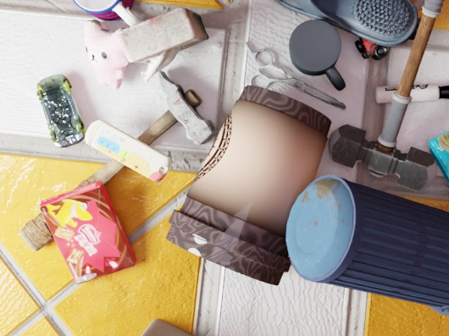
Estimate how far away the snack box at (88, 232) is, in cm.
107.8
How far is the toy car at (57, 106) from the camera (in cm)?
110.9
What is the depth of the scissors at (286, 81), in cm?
111.5
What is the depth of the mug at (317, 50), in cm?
108.4
